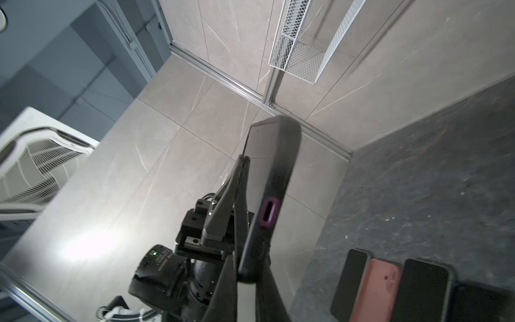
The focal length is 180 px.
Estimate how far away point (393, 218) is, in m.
0.392
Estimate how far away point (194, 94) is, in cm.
83.2
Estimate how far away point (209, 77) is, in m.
0.858
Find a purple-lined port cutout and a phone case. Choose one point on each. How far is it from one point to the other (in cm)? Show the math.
Purple-lined port cutout: pixel (270, 204), depth ~ 6.6 cm
Phone case: pixel (376, 299), depth ~ 33.1 cm
Difference in the image plane ~ 32.0 cm
Depth difference = 33.1 - 6.6 = 26.5 cm
Distance = sqrt(difference in the image plane**2 + depth difference**2) = sqrt(32.0**2 + 26.5**2) = 41.5 cm
